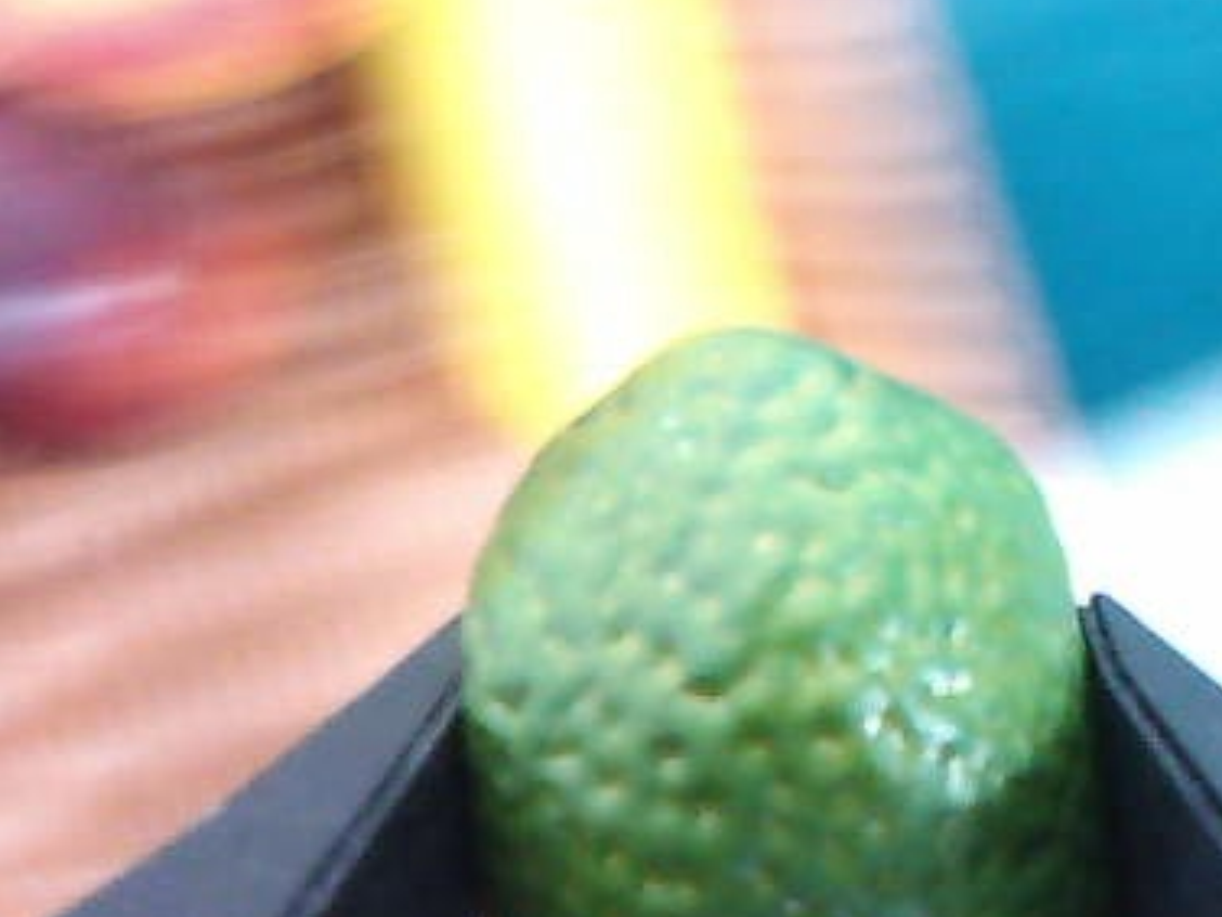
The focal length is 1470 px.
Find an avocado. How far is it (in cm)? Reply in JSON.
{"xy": [775, 694], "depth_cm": 9.0}
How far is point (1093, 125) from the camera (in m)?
0.33
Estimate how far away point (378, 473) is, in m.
0.28
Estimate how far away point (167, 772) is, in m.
0.27
